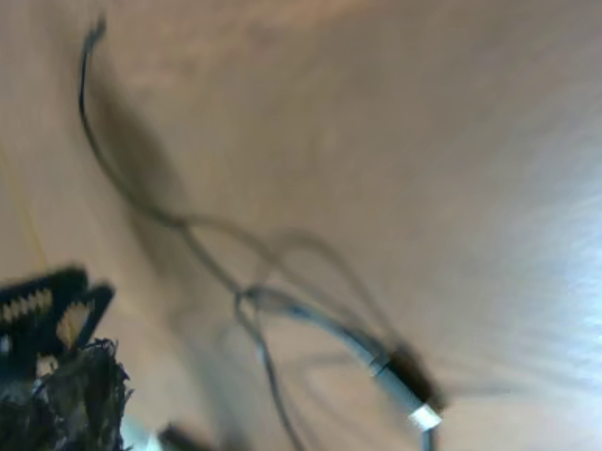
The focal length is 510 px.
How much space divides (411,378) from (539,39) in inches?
7.22

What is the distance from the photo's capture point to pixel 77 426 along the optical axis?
88 millimetres

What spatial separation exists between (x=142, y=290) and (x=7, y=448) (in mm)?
508

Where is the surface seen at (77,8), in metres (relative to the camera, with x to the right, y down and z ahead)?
(-0.182, -0.179, 0.432)

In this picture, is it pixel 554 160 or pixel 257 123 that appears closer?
pixel 554 160

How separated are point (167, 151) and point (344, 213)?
0.189m

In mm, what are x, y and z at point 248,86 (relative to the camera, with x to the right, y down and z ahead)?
(-29, -79, 288)

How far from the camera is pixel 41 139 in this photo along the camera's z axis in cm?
65.7

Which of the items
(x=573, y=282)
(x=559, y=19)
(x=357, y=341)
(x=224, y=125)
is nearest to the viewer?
(x=559, y=19)

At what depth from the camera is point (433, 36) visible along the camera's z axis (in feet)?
0.606

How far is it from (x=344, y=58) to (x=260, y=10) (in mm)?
62

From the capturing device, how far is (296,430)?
0.399 metres

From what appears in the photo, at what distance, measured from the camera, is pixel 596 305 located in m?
0.172

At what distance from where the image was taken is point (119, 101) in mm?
433

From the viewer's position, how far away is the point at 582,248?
0.168 meters

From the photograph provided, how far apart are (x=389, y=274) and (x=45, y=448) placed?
19.0cm

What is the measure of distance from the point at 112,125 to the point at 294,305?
0.247 m

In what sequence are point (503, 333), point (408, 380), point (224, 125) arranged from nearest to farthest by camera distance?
point (503, 333) → point (408, 380) → point (224, 125)

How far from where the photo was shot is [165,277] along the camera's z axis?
49.7cm

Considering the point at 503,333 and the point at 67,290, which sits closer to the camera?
the point at 503,333

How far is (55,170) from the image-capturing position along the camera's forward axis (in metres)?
0.657

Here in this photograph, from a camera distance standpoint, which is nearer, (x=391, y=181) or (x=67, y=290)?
(x=391, y=181)

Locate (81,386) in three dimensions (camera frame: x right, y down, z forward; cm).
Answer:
(-3.6, 2.7, 9.0)
